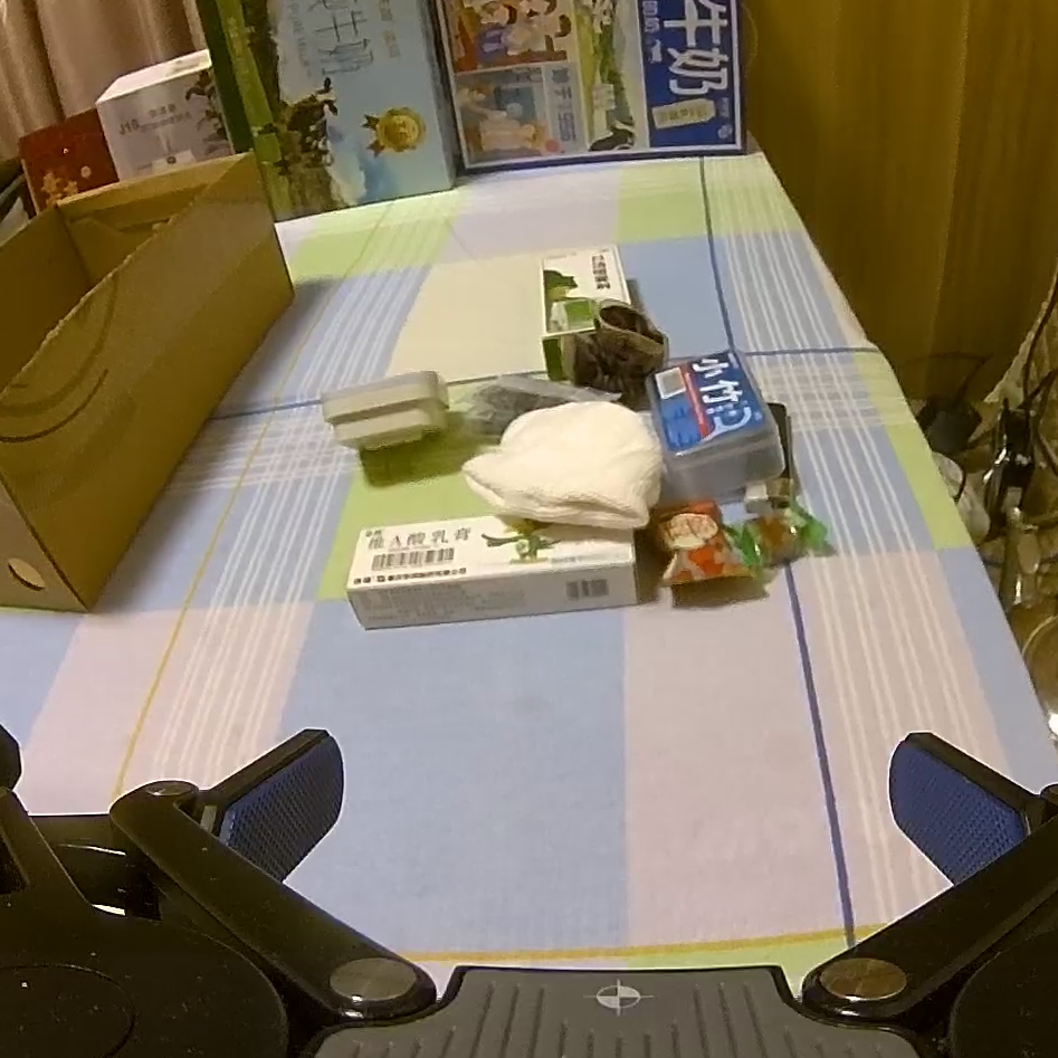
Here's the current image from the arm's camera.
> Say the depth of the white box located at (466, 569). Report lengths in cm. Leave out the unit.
35.6
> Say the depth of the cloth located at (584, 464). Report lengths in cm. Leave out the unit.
36.6
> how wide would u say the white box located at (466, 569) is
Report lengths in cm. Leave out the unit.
4.6
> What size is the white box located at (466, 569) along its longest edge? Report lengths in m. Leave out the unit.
0.127
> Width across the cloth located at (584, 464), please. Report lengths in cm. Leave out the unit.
8.3
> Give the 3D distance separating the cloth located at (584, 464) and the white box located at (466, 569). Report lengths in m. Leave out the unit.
0.069
